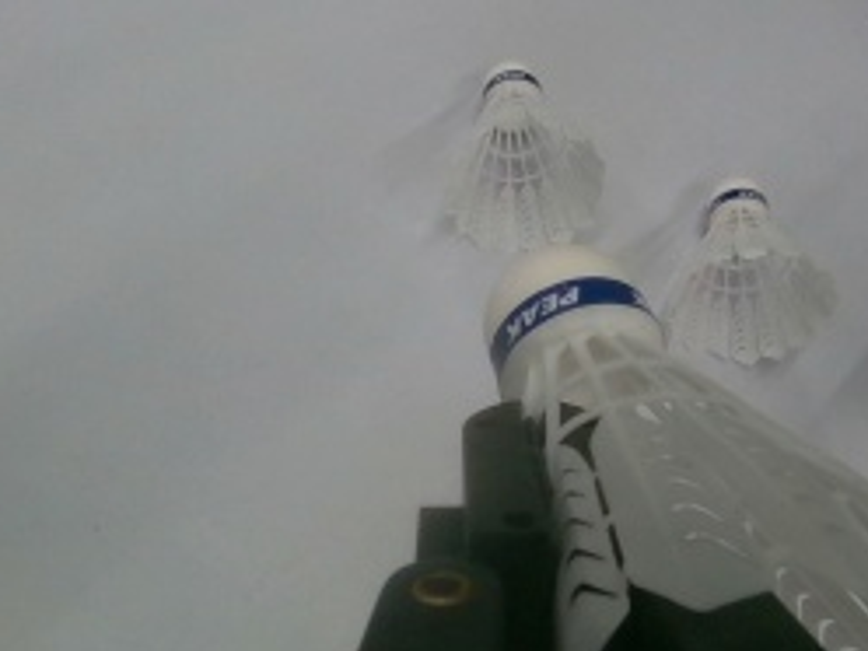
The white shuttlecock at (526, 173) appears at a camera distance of 12.2in.
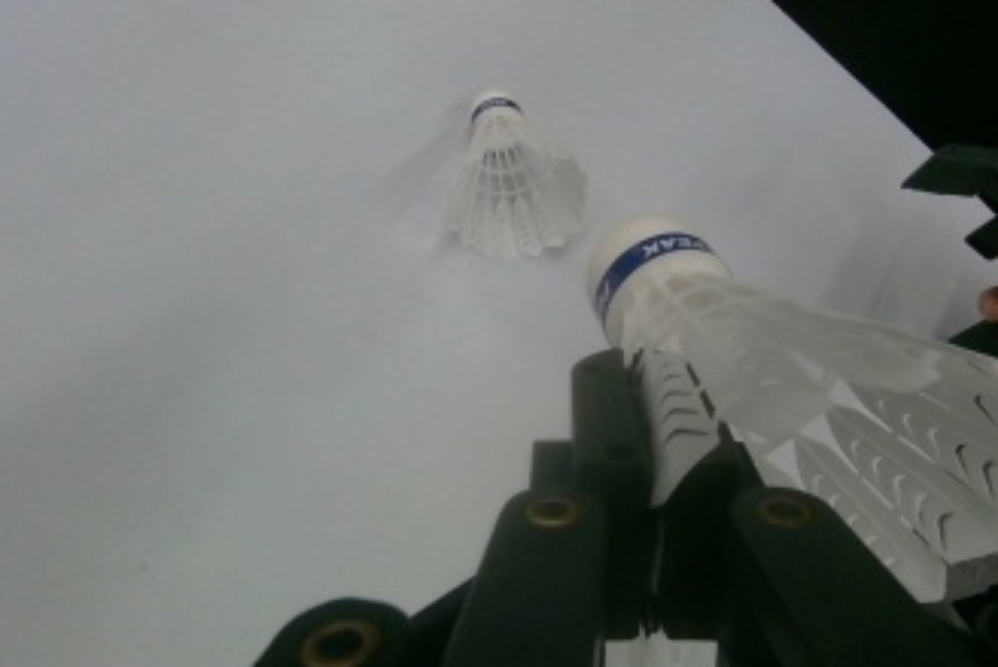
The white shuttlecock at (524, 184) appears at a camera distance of 12.6in.
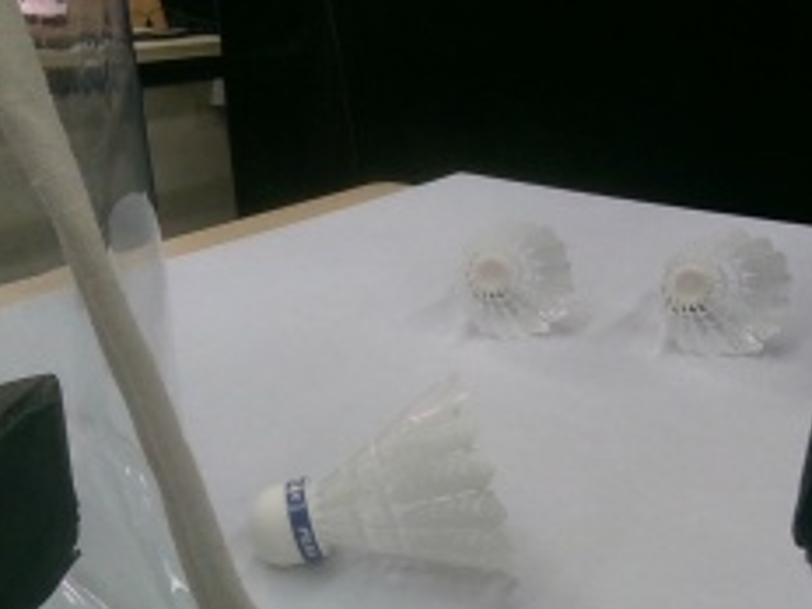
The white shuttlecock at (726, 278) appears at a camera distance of 15.3in.
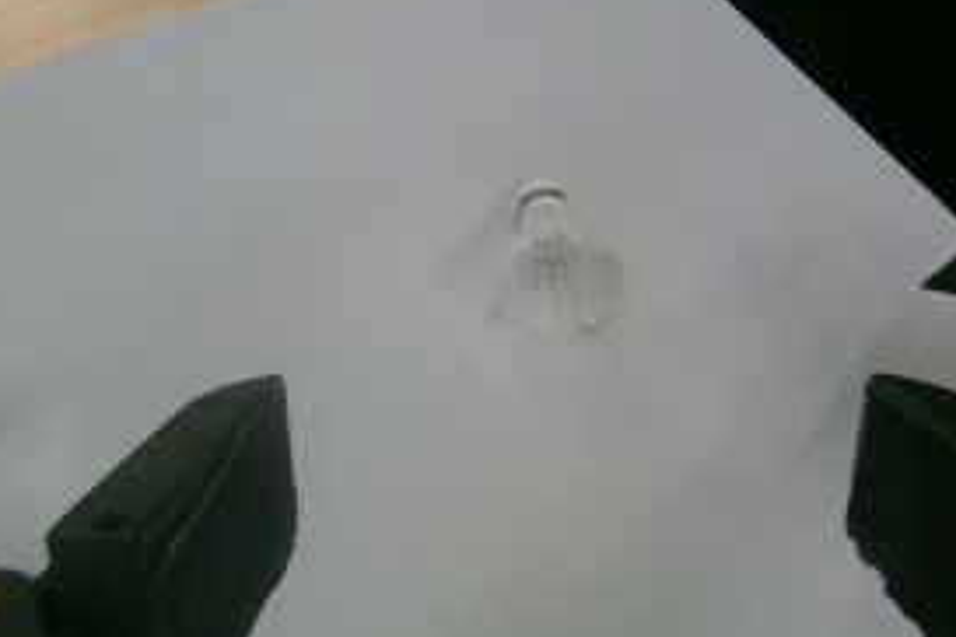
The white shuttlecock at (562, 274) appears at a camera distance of 15.5in.
